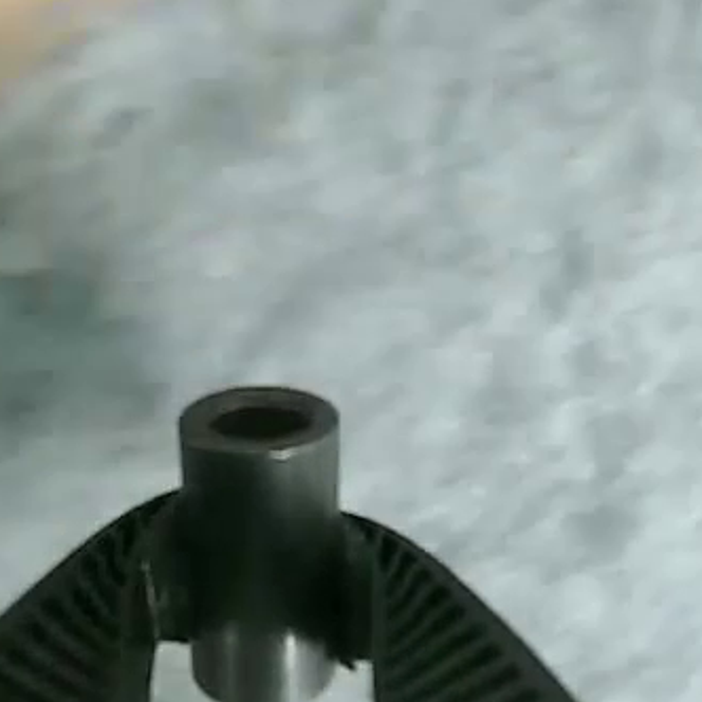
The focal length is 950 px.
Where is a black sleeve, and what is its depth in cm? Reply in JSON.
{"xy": [259, 464], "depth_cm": 10.7}
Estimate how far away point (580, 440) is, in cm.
16.9
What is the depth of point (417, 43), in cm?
15.1
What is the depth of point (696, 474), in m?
0.170
